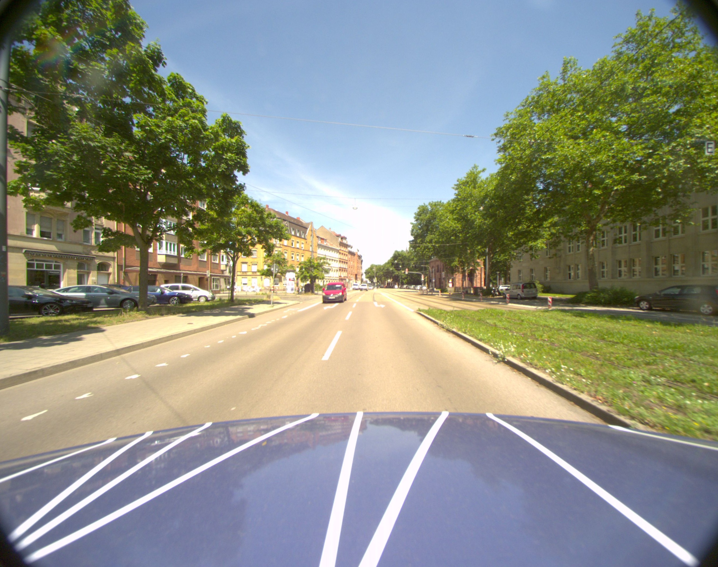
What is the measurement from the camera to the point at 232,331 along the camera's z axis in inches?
379

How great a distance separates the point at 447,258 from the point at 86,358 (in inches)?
1988

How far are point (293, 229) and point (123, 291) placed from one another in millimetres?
55134

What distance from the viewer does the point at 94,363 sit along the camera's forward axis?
17.9ft

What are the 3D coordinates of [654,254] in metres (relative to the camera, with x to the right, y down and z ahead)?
(27.42, -2.96, 23.54)

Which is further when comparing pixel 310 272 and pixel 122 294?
pixel 310 272

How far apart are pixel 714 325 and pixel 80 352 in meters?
18.4

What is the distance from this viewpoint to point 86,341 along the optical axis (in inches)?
273

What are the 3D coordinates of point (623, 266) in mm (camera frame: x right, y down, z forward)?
(27407, -2065, 26282)

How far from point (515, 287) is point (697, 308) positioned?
14965 mm

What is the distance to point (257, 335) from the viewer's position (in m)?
8.61

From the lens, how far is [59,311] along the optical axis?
10656 mm

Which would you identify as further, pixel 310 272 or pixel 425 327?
pixel 310 272

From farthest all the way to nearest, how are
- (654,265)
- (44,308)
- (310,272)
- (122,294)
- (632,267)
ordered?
(310,272) > (632,267) > (654,265) > (122,294) > (44,308)

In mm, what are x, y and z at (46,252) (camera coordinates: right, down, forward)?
(-25419, -2762, 20412)

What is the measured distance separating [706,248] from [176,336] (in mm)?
35129

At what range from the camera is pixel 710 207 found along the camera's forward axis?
64.3 ft

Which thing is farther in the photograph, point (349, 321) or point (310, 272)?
point (310, 272)

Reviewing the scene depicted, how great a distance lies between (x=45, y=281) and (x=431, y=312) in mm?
34483

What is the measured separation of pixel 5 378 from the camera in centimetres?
444

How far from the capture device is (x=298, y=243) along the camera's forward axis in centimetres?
6984

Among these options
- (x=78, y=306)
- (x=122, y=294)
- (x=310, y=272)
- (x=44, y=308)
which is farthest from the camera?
(x=310, y=272)

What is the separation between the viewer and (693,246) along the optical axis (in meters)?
20.4
